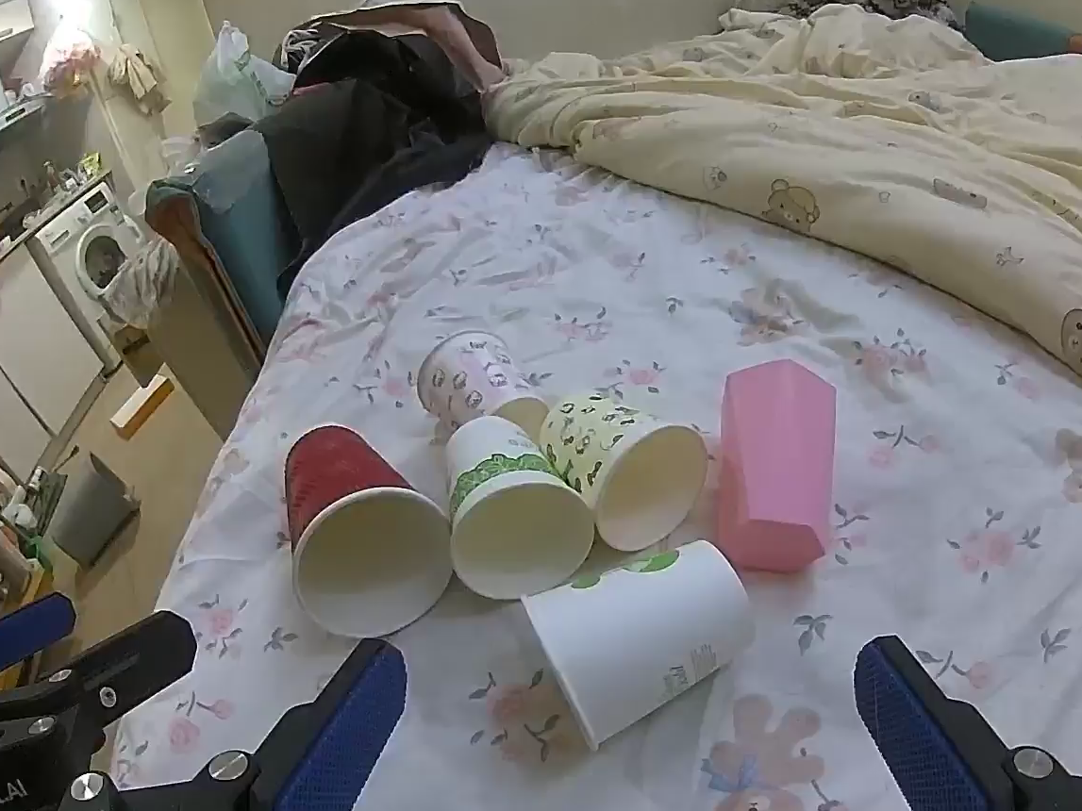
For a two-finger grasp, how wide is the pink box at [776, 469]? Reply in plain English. The pink box at [776, 469] is roughly 2.3 inches across.
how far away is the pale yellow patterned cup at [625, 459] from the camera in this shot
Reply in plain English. From the lens, the pale yellow patterned cup at [625, 459] is about 10.5 inches away.
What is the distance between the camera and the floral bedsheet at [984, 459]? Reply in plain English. The floral bedsheet at [984, 459] appears at a camera distance of 11.7 inches.
